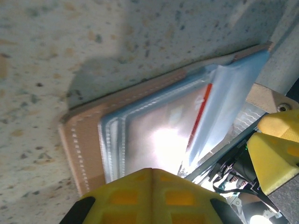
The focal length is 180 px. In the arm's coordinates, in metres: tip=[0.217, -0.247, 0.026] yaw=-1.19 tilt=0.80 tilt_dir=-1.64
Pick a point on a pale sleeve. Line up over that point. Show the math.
Pale sleeve: pixel (229, 98)
Going straight down, the gripper lands at: (140, 166)
Error right in the image ≈ 0.082 m
Error up in the image ≈ 0.003 m
Image right, in the arm's axes = (cos(yaw), sin(yaw)) = (cos(-1.19), sin(-1.19)) = (0.372, -0.928)
Image up, in the arm's axes = (-sin(yaw), cos(yaw)) = (0.928, 0.372)
Move = error right × image right + error up × image up = 0.082 × (0.372, -0.928) + 0.003 × (0.928, 0.372) = (0.033, -0.075) m
New position = tip + move = (0.217, -0.247) + (0.033, -0.075) = (0.250, -0.322) m
Length of the move = √(0.033² + (-0.075)²) = 0.082 m
Lined up already (within 0.02 m)? 0.082 ≥ 0.02, so no
